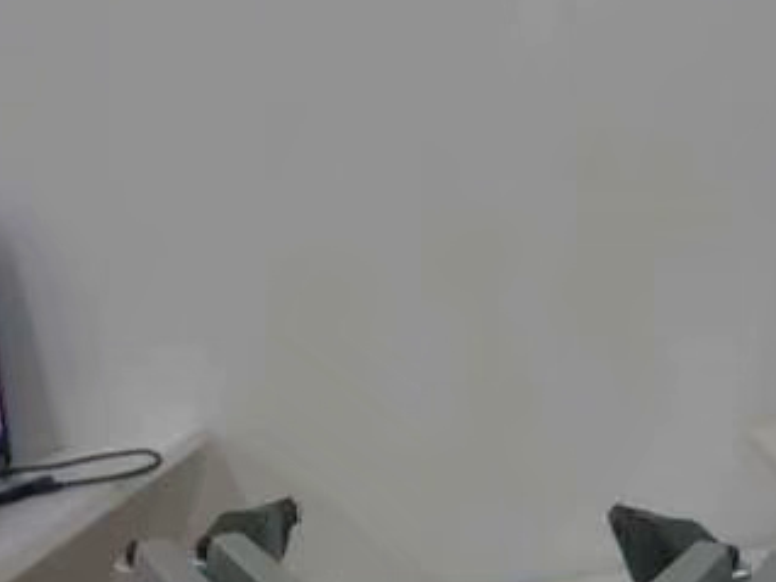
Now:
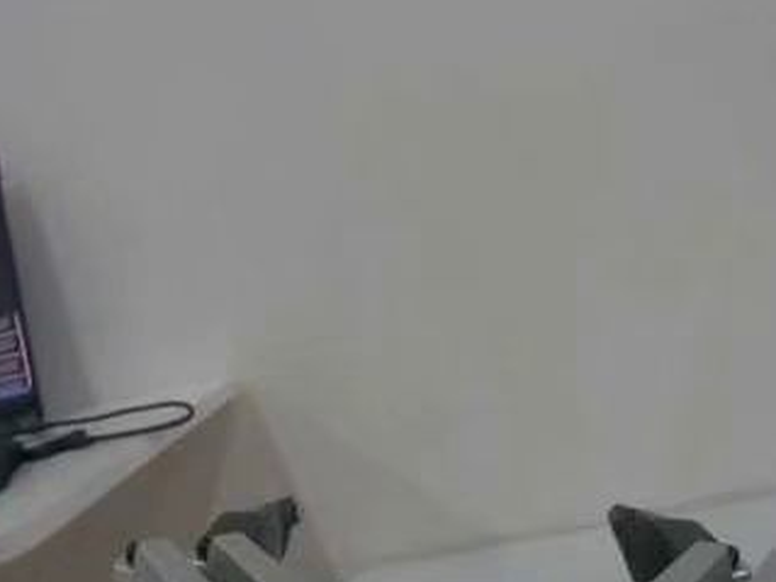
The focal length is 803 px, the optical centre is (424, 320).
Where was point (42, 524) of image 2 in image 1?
[5, 569]
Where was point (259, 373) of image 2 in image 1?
[227, 423]
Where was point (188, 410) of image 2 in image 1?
[155, 458]
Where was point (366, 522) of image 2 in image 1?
[328, 573]
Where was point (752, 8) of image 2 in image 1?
[704, 88]
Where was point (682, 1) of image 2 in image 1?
[638, 79]
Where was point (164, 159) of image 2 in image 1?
[142, 212]
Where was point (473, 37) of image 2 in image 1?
[442, 107]
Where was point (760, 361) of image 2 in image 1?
[712, 421]
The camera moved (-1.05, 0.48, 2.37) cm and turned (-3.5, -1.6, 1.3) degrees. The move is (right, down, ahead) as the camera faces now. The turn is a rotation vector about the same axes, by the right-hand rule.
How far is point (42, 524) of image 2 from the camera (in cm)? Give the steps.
In image 1: (5, 569)
Lens distortion: small
Without the rotation = (5, 569) rotated by (3.5, 1.6, -1.3) degrees = (45, 522)
Shift in x = 45 − 42 = 3 px, too small to triangulate
Depth ≈ 45.6 cm
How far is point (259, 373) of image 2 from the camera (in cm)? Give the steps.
In image 1: (227, 423)
Lens distortion: small
Without the rotation = (227, 423) rotated by (3.5, 1.6, -1.3) degrees = (254, 377)
Shift in x = 254 − 259 = -5 px, too small to triangulate
Depth ≈ 75.3 cm
